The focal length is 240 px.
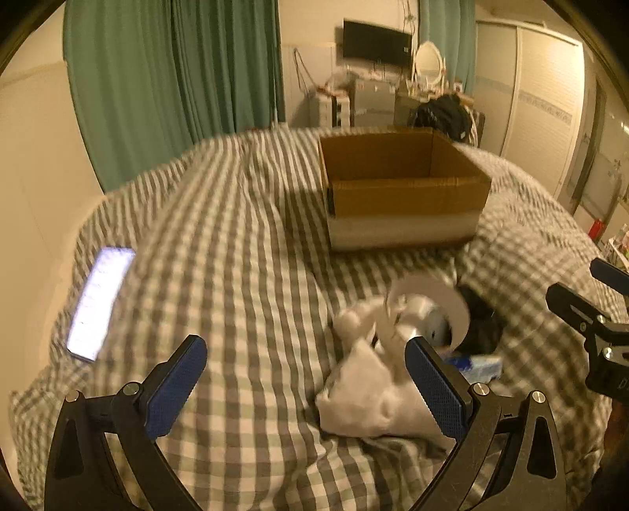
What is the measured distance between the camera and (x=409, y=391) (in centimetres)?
14.5

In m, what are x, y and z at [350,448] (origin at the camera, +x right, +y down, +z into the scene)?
(0.035, 0.138, 0.144)

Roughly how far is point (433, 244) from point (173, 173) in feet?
1.625

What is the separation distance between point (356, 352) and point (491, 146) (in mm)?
2932

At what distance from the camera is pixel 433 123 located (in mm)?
1111

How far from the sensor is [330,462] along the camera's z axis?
0.133 m

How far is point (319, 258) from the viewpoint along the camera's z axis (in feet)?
1.018

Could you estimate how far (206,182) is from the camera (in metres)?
0.288

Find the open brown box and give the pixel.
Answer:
(400, 188)

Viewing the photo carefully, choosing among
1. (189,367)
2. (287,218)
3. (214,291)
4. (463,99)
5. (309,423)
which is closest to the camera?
(189,367)

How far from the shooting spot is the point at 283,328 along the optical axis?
0.672ft

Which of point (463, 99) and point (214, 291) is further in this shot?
point (463, 99)

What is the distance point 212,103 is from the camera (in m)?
1.670

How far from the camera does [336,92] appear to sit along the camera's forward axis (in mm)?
1518

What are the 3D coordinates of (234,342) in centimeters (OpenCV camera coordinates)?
(-5.0, 5.3, 16.0)

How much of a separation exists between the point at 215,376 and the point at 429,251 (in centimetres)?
30.3

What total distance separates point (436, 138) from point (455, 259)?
0.214m

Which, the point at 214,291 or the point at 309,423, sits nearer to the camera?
the point at 309,423
